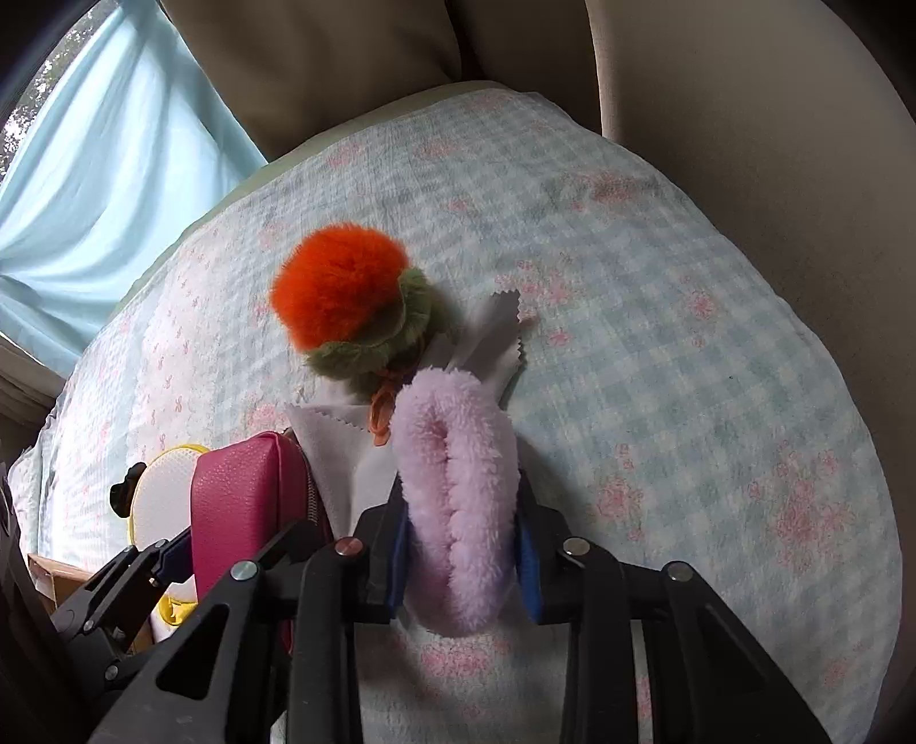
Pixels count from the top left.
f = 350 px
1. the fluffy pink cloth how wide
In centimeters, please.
3.0 cm
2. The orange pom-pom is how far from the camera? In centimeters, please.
14.1 cm
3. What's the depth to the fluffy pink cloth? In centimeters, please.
9.7 cm
